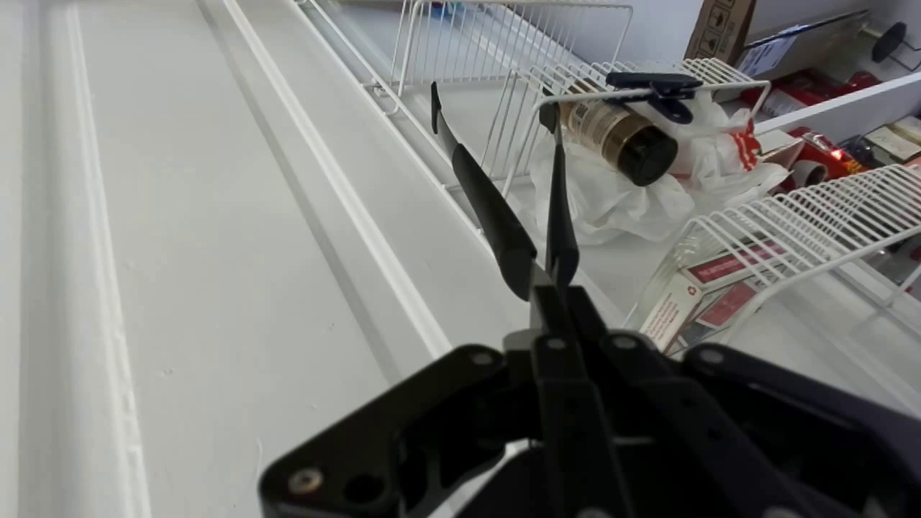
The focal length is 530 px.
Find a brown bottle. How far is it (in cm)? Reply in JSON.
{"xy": [615, 132], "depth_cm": 41.5}
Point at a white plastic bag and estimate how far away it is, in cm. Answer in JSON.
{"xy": [615, 207], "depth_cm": 43.4}
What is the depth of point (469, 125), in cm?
58.0
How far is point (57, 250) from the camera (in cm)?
35.0
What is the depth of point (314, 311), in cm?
35.1
